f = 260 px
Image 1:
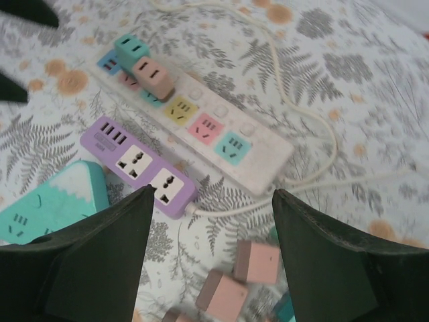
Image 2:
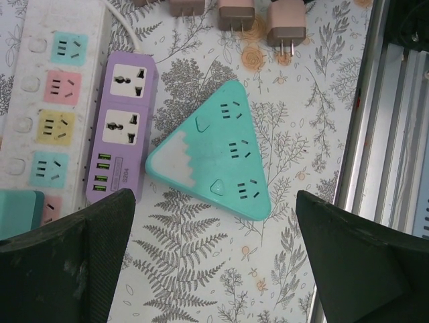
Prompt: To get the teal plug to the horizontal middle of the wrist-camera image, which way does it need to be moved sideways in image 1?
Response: right

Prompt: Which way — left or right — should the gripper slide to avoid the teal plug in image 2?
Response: right

